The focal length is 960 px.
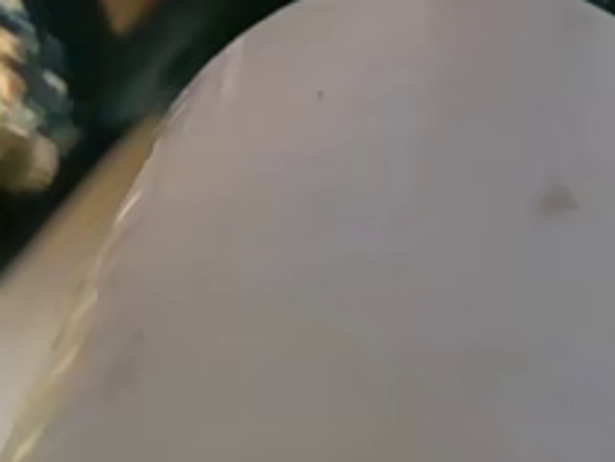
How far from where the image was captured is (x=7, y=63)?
0.615m

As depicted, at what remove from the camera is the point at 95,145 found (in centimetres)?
67.6

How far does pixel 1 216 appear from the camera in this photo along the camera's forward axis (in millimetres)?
577

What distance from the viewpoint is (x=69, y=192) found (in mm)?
615

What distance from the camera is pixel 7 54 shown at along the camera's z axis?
617 millimetres
